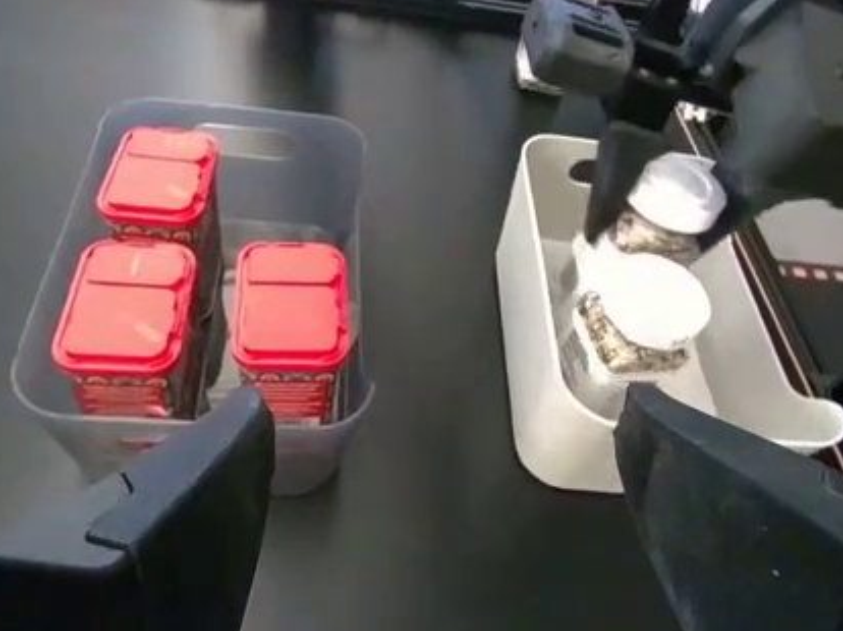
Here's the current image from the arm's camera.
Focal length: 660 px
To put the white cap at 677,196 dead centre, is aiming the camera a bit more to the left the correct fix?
no
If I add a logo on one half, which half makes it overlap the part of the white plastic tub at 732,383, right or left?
right
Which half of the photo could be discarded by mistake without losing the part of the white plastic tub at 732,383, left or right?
left
